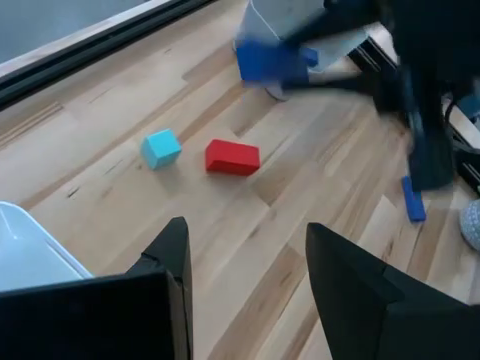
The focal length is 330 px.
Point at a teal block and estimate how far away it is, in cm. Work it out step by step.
Pixel: (162, 149)
Opposite edges: (142, 155), (179, 142)
Size in pixels = sqrt((179 - 142)**2 + (155 - 142)**2) = 39 px
Real size ~ 4.4 cm
Distance = focal length * real size / size in pixels = 330 * 4.4 / 39 = 37.2 cm
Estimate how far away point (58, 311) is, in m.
0.040
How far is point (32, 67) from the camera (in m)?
0.330
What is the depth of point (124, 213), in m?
0.334
